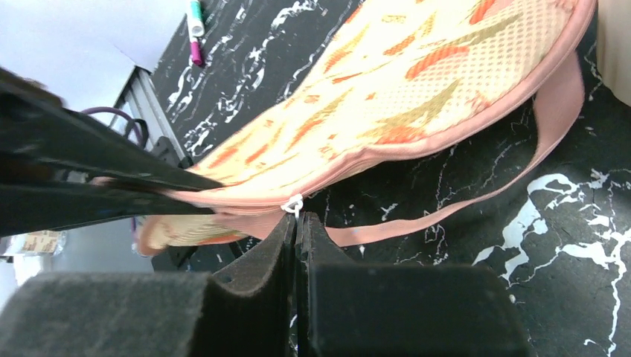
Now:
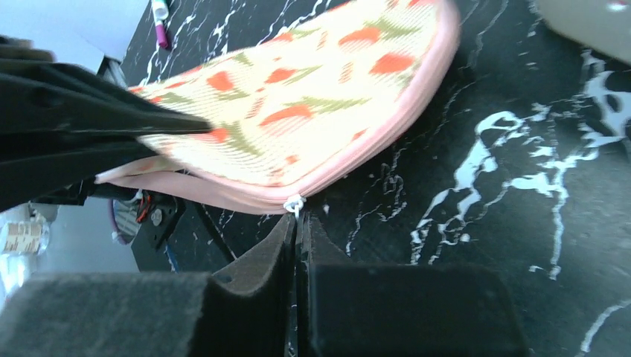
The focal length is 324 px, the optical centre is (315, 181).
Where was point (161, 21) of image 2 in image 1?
[196, 38]
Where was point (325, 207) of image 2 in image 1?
[361, 247]
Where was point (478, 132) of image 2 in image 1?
[529, 192]
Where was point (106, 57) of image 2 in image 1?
[136, 66]
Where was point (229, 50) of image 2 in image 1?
[265, 75]
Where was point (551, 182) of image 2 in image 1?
[608, 254]
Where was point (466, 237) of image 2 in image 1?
[512, 298]
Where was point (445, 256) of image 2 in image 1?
hidden
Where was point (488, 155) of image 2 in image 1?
[538, 216]
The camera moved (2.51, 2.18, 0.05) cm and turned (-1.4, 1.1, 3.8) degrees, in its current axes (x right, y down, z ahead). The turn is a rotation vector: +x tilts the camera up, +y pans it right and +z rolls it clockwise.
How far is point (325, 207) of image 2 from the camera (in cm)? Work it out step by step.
Same point in image 1: (361, 247)
Lens distortion: small
With the camera's turn undone = (361, 247) rotated by (1.4, -1.1, -3.8) degrees = (358, 236)
Parallax in x = 358 − 325 = 33 px
Pixels from centre = 358 − 315 = 43 px
Depth = (focal length × move right − pixels from centre × move ahead) ÷ parallax = (324 × 2.51 − 43 × 0.05) ÷ 33 = (813.24 − 2.15) ÷ 33 = 811.09 ÷ 33 = 24.6 cm
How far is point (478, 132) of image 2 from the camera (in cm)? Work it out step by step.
Same point in image 1: (529, 192)
Lens distortion: small
With the camera's turn undone = (529, 192) rotated by (1.4, -1.1, -3.8) degrees = (520, 170)
Parallax in x = 520 − 478 = 42 px
Pixels from centre = 520 − 315 = 205 px
Depth = (focal length × move right − pixels from centre × move ahead) ÷ parallax = (324 × 2.51 − 205 × 0.05) ÷ 42 = (813.24 − 10.25) ÷ 42 = 802.99 ÷ 42 = 19.1 cm
